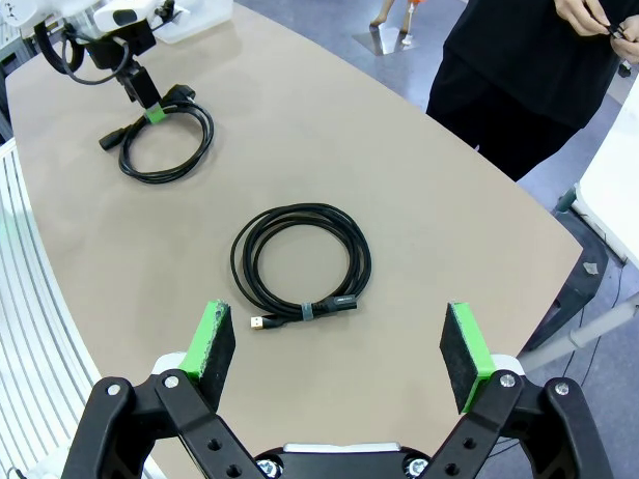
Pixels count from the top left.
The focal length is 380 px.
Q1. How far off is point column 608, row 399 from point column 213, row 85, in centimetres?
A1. 178.2

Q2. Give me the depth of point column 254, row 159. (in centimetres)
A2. 51.7

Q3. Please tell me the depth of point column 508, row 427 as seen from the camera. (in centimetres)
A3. 8.9

